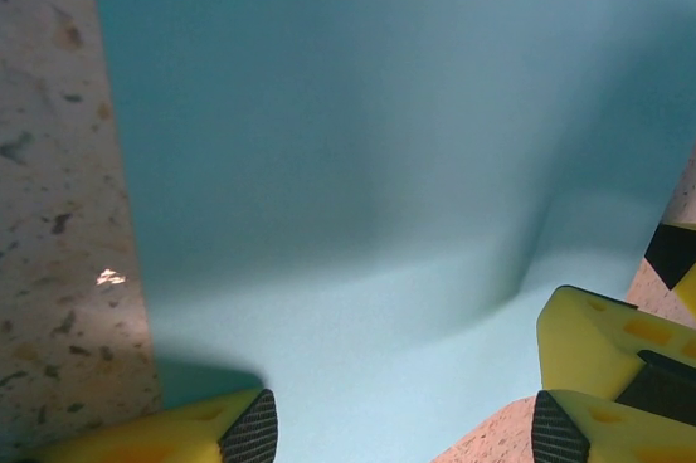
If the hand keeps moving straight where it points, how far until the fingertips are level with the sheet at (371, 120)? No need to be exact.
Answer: About 14 mm
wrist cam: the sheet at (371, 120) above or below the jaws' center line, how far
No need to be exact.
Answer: 52 mm up
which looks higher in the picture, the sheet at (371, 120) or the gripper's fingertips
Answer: The sheet at (371, 120)
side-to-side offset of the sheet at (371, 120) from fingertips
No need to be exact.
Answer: 5 mm to the left
